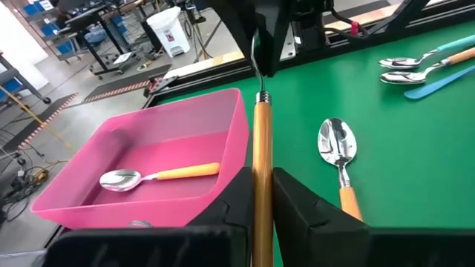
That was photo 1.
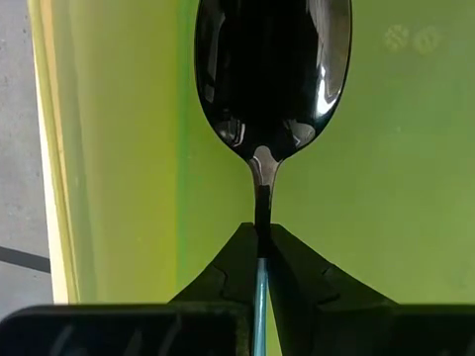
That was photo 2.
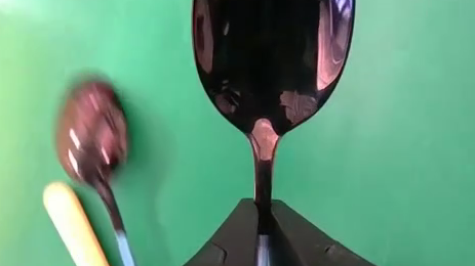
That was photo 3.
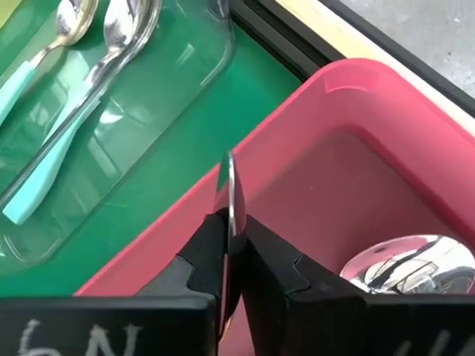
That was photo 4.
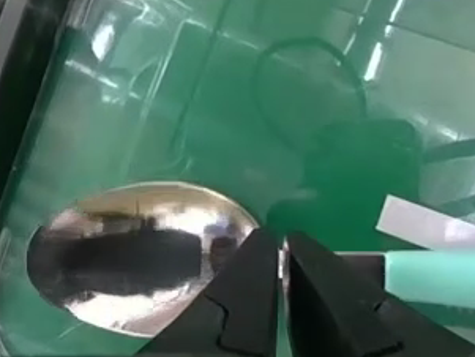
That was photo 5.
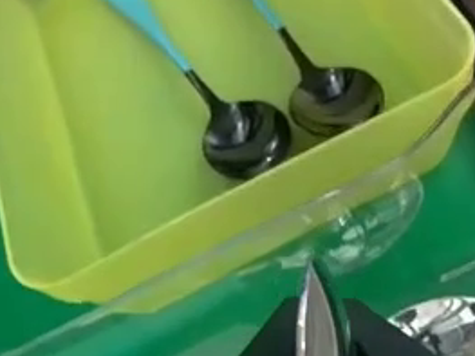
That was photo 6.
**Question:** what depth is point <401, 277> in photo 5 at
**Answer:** 0.113 meters.

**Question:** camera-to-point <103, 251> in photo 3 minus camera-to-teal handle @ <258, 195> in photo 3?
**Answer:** 0.092 meters.

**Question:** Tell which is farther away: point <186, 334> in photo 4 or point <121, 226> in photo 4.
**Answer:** Point <121, 226> in photo 4.

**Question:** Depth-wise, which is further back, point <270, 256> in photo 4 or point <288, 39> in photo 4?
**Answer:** Point <288, 39> in photo 4.

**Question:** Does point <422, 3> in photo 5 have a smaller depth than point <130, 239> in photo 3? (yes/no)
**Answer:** Yes.

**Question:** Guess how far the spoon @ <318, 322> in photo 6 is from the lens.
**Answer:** 0.085 meters.

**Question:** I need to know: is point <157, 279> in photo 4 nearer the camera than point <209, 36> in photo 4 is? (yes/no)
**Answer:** Yes.

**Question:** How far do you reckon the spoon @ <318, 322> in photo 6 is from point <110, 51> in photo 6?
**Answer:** 0.294 meters.

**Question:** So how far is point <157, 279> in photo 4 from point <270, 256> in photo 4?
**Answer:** 0.027 meters.

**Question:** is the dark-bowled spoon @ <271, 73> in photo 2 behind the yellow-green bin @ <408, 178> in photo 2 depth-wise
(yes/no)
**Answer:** No.

